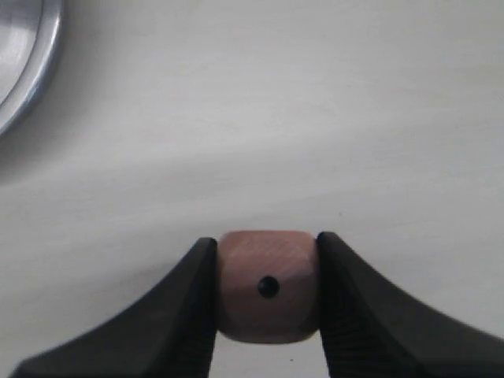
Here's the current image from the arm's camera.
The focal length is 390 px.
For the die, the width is 0.027 m.
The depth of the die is 0.101 m.
